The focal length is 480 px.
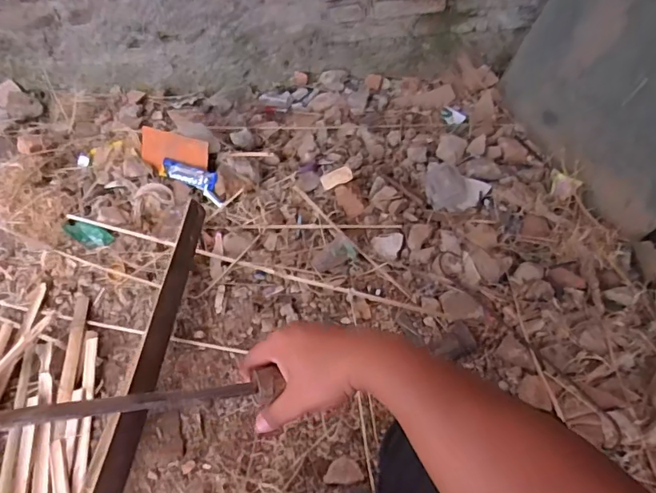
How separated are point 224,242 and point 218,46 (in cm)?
70.7

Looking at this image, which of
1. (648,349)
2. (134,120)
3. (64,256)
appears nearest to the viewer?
(648,349)

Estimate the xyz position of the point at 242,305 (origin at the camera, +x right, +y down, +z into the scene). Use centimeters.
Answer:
(-18.1, 12.5, 102.0)

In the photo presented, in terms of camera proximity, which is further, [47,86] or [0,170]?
[47,86]

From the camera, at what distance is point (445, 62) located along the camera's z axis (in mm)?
1502

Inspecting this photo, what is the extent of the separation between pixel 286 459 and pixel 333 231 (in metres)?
0.509

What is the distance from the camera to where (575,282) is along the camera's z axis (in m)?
1.021

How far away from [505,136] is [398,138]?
0.317 metres

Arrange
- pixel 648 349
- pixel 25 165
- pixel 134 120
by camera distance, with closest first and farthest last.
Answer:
pixel 648 349
pixel 25 165
pixel 134 120

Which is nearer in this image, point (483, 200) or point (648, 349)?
point (648, 349)

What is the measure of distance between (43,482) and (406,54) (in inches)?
55.77

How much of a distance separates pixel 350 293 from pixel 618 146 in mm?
707

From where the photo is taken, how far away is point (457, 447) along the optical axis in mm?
349

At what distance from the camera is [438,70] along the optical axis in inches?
59.66

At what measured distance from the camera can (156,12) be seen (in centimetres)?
137.0

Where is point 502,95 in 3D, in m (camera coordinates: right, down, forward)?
(0.547, -0.474, 1.512)

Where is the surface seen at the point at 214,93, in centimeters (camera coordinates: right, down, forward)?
(-35.2, -47.7, 149.7)

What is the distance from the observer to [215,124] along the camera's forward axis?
4.717ft

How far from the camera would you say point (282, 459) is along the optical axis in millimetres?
823

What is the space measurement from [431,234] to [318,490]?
0.590m

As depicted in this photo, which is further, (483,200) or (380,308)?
(483,200)

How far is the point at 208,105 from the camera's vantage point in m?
1.467

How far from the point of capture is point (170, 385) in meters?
0.910
